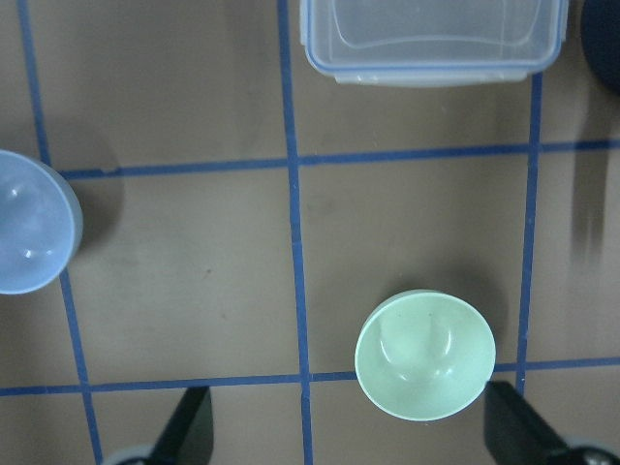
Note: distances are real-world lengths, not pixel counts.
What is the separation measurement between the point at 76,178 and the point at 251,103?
0.193 metres

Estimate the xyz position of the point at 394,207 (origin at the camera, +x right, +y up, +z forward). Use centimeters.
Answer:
(8.3, 2.5, 45.4)

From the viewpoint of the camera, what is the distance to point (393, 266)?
1.534ft

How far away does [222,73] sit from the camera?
428 millimetres

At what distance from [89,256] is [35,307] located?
87 mm

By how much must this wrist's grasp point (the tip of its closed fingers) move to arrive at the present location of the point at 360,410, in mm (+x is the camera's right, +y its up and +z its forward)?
(43, -141, 345)

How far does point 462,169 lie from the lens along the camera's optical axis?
445 mm

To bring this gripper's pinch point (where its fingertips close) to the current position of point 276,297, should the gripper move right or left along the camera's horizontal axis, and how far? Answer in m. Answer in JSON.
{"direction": "left", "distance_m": 0.049}

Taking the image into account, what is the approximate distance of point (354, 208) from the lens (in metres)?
0.455

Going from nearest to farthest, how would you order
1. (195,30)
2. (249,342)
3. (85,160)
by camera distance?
(195,30)
(85,160)
(249,342)

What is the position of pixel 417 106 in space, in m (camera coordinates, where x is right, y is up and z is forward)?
(0.101, 0.122, 0.433)

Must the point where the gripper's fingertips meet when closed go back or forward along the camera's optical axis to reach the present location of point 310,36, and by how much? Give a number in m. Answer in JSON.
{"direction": "forward", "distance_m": 0.190}

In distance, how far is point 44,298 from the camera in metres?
0.480

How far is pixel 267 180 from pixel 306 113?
0.247 feet

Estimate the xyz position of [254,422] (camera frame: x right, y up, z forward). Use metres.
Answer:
(-0.065, -0.215, 0.509)

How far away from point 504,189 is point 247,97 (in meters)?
0.268

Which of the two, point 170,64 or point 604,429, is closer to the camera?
point 170,64

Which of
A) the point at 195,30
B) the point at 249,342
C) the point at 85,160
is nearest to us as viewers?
the point at 195,30

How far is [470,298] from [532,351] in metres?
0.093

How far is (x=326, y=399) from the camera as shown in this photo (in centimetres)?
50.2

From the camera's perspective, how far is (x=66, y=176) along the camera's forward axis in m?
0.452

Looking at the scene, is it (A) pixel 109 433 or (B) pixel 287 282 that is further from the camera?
(A) pixel 109 433

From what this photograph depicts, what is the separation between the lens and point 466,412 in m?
0.503

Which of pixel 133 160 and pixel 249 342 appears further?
pixel 249 342

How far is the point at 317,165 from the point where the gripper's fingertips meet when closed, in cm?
31.2

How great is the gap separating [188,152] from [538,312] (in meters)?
0.398

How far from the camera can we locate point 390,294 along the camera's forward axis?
474mm
